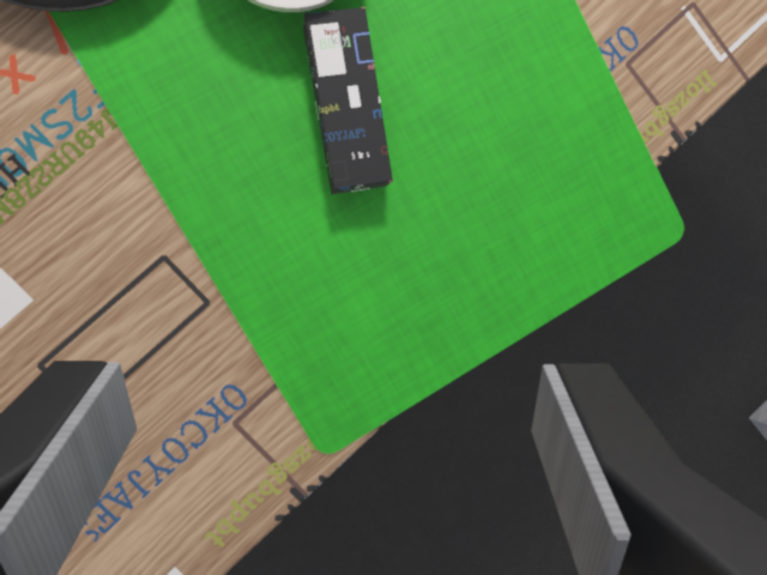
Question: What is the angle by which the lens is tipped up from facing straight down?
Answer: 10°

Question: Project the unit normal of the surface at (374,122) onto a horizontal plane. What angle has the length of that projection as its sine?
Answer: 0°

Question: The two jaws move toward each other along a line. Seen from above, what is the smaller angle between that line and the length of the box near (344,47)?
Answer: 80°

